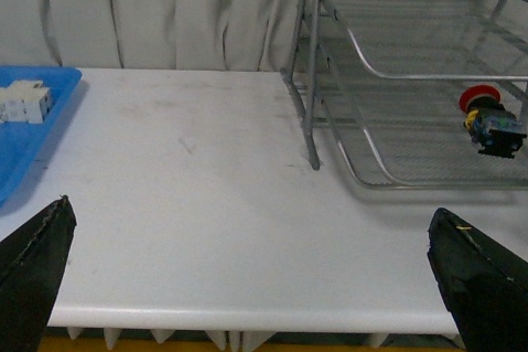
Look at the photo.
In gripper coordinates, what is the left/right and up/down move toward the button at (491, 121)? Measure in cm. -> It's 25.2 centimeters to the right and 13.8 centimeters down.
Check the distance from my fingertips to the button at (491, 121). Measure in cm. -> 38.9 centimeters, roughly.
